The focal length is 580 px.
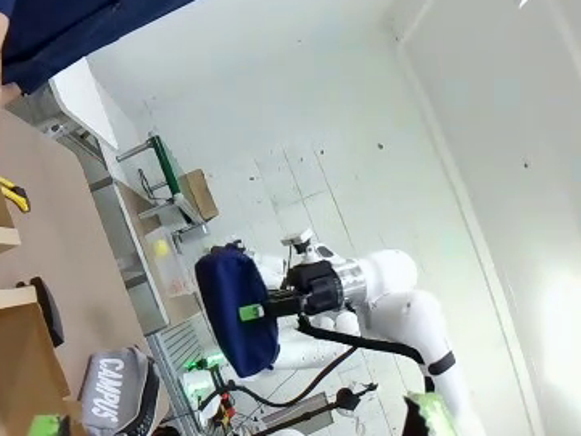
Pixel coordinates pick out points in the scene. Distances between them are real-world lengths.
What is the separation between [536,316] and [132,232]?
2446 millimetres

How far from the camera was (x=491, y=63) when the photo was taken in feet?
9.537

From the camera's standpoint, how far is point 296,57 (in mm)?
3658

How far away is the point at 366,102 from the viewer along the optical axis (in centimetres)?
367.8

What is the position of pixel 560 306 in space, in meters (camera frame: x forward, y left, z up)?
(3.000, -1.518, -0.458)

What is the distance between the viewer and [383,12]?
3.577 metres

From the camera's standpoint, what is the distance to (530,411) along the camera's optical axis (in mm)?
3547

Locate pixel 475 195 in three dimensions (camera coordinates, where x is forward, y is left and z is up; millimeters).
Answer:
(3566, -1169, 153)

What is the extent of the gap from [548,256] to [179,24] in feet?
7.635

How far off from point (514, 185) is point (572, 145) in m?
0.625

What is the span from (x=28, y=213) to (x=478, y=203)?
3208 millimetres

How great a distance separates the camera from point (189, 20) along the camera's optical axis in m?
2.912

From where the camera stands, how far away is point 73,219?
39.00 inches

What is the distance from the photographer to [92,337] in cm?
85.4

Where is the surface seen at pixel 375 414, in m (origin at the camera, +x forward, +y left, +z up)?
(3.314, -0.528, -1.150)

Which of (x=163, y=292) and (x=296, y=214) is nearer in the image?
(x=163, y=292)

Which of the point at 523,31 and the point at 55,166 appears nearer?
the point at 55,166

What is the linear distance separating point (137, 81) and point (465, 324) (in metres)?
2.502

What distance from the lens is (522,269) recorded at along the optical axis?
10.879 ft

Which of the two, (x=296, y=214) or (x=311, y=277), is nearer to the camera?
(x=311, y=277)

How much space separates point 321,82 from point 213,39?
2.594ft

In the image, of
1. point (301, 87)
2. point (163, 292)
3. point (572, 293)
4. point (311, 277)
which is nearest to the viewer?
point (311, 277)

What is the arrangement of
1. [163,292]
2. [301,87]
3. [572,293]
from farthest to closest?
[301,87] → [572,293] → [163,292]
